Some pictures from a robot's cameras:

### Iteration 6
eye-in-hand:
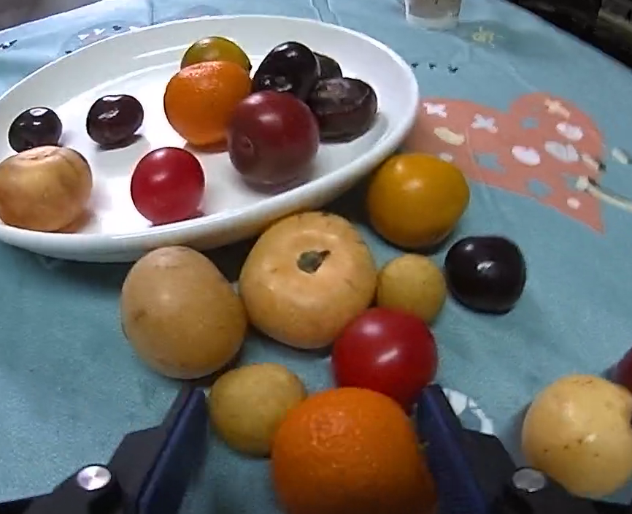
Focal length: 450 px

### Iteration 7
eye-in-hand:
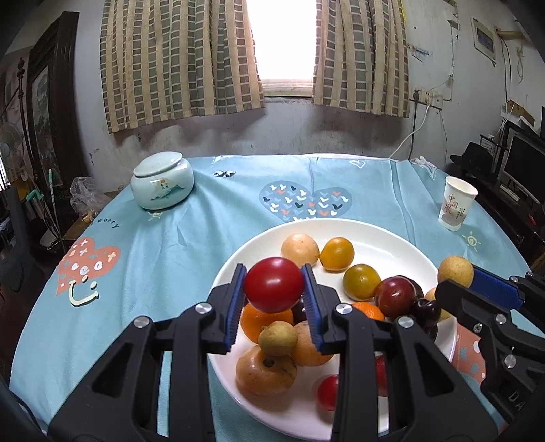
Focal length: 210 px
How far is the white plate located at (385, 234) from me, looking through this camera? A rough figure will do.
25 centimeters
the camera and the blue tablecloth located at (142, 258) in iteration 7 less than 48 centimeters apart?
yes
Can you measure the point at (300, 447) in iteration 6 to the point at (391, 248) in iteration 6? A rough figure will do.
10 centimeters
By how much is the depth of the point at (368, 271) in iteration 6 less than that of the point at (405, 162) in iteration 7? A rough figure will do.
32 centimeters
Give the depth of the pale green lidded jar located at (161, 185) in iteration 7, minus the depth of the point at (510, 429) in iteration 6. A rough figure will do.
21 centimeters
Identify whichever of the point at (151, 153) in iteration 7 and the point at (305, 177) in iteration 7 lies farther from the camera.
the point at (151, 153) in iteration 7
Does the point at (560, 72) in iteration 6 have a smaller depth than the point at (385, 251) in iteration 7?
no
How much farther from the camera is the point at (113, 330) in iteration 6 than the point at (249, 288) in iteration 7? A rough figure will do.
5 centimeters
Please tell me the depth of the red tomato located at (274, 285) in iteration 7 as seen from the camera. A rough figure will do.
10 centimeters
